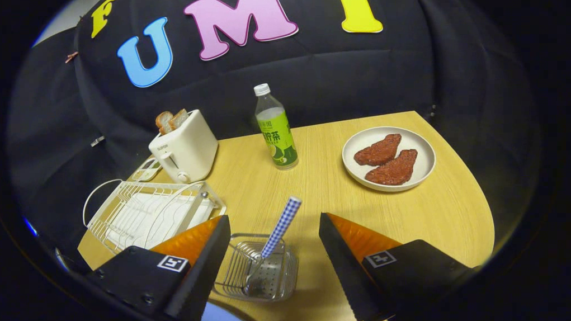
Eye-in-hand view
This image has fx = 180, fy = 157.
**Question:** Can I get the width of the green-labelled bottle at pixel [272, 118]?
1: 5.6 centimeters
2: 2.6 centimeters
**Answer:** 1

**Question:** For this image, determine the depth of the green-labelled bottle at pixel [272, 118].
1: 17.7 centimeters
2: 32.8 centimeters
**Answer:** 2

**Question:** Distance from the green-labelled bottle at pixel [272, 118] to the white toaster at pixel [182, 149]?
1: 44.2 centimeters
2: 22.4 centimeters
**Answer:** 2

